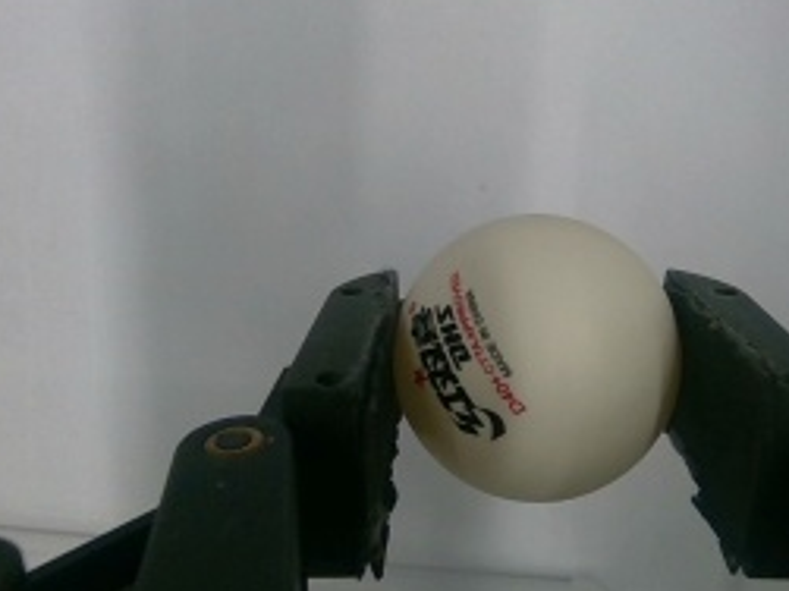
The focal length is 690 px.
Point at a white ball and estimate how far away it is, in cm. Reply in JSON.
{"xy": [535, 378], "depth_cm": 7.5}
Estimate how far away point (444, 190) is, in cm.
19.4
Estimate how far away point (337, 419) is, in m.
0.069
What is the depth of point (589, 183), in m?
0.190
